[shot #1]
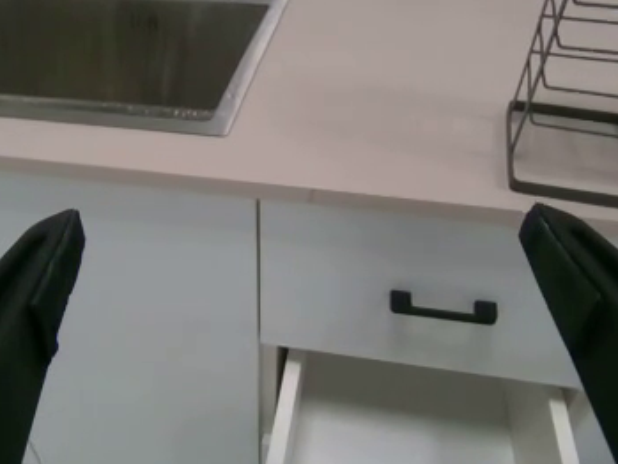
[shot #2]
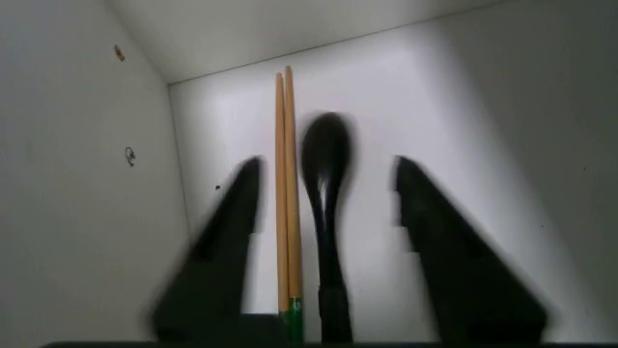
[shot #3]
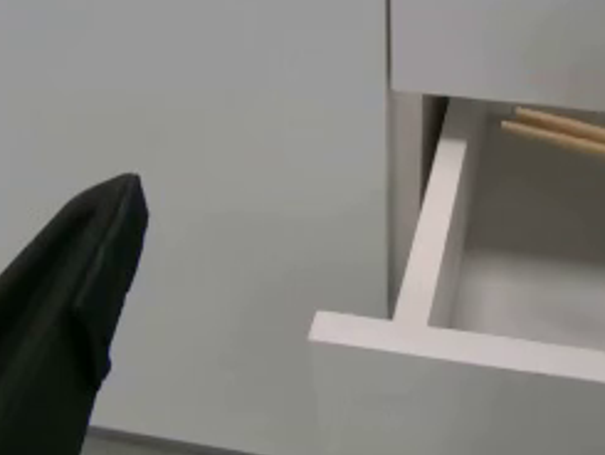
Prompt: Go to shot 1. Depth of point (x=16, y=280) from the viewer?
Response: That's 10.1 centimeters.

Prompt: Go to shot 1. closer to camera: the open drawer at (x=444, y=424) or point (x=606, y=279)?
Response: point (x=606, y=279)

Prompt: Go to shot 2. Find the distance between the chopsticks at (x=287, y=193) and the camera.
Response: I'd estimate 19.7 centimeters.

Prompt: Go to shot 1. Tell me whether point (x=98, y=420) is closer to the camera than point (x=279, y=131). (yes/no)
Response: No

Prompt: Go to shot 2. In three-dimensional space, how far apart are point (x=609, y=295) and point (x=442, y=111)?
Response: 13.4 centimeters

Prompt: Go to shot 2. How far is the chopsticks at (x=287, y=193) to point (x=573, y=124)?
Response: They're about 18.6 centimeters apart.

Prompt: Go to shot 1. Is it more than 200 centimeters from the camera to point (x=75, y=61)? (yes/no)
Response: No

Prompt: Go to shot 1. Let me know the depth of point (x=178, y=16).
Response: About 85.5 centimeters.

